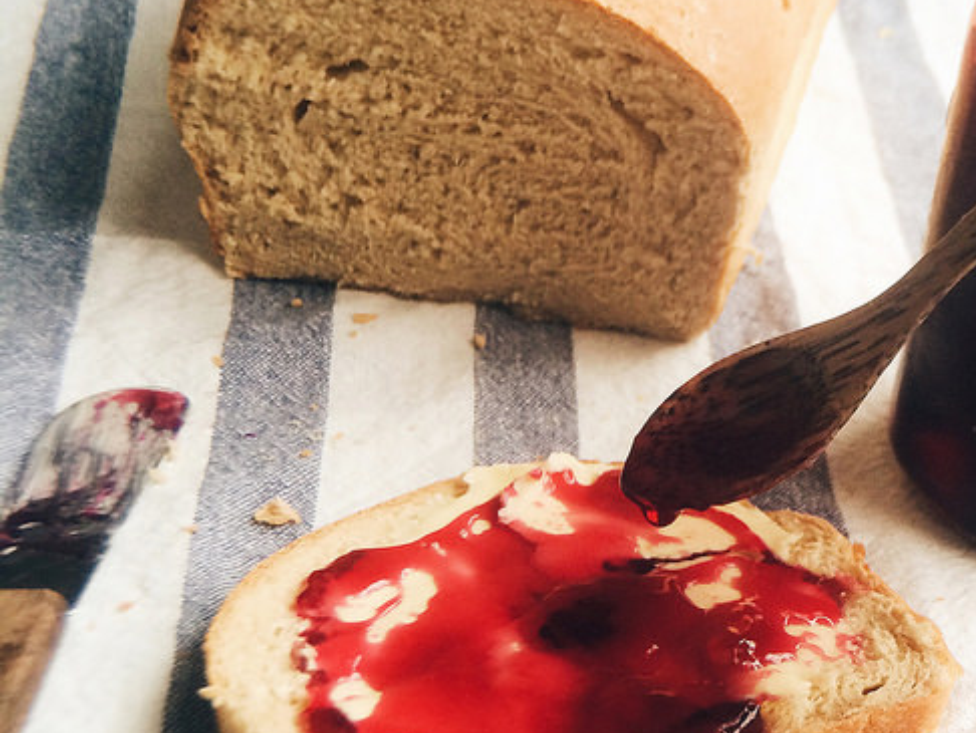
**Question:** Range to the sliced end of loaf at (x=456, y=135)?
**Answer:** 39.4 centimeters

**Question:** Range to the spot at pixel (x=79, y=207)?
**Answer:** 41.8 centimeters

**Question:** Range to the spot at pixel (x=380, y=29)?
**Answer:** 37.6 centimeters

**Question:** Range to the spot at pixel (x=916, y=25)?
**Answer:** 53.1 centimeters

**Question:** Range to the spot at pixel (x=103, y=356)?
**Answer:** 38.5 centimeters

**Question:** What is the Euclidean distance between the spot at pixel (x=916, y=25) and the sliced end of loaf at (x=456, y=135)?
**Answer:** 18.5 centimeters

